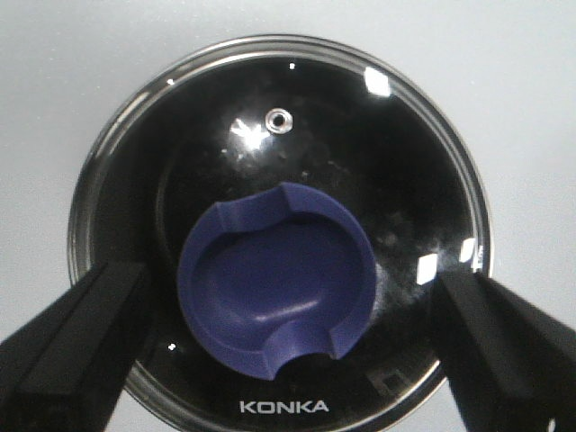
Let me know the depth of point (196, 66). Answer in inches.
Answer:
about 6.8in
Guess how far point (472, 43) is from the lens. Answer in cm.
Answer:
about 25.9cm
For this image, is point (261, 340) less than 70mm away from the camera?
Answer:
no
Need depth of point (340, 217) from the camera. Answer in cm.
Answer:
about 13.2cm
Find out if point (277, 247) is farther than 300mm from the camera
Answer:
no
